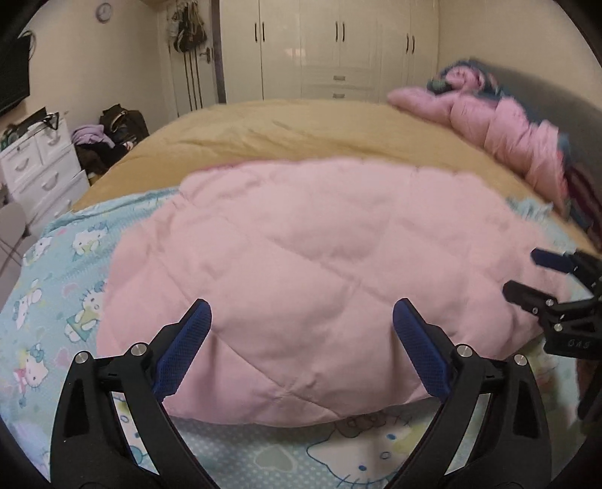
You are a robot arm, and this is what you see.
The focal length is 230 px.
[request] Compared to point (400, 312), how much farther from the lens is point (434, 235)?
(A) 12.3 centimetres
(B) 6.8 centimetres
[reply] B
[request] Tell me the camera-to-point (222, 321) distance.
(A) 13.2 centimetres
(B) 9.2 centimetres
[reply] A
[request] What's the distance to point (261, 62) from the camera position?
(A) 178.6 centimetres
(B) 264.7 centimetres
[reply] A
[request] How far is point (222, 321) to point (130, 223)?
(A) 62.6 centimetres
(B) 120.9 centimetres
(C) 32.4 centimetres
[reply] C
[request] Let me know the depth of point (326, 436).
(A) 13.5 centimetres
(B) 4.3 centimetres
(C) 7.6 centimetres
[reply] A
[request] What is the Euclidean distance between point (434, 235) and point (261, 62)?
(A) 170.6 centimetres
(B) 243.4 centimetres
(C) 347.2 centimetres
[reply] B
